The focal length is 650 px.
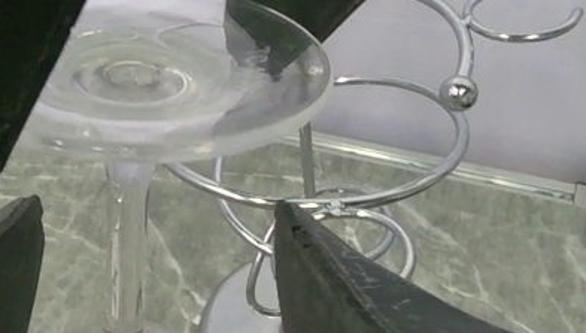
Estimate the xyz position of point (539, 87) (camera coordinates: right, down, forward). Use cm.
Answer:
(19.2, -6.4, 54.9)

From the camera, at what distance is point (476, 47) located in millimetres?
543

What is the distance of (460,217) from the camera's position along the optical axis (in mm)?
542

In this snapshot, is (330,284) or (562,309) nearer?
(330,284)

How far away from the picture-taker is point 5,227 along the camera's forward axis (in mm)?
112

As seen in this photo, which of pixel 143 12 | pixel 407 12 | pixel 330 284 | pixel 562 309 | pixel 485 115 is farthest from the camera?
pixel 485 115

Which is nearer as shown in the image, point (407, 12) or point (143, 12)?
point (143, 12)

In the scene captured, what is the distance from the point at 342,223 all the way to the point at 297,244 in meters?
0.426

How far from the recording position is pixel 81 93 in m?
0.100

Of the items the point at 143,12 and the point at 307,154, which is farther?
the point at 307,154

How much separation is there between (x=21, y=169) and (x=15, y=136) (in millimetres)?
588

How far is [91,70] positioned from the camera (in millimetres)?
107

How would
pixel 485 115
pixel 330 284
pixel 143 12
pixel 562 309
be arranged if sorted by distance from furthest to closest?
1. pixel 485 115
2. pixel 562 309
3. pixel 143 12
4. pixel 330 284

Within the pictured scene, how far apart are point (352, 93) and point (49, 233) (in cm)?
30.7

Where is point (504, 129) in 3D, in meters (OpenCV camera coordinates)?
(0.178, -0.033, 0.590)

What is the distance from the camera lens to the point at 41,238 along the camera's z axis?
14.0 cm

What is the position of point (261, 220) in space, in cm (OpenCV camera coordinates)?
(-2.8, 4.5, 55.0)

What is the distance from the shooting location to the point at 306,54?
0.393 feet

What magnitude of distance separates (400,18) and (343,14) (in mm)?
433

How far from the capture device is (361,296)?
9.2 centimetres

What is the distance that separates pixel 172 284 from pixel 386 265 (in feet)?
0.548

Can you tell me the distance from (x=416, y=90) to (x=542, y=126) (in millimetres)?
105

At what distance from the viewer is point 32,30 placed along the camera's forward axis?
5.9cm
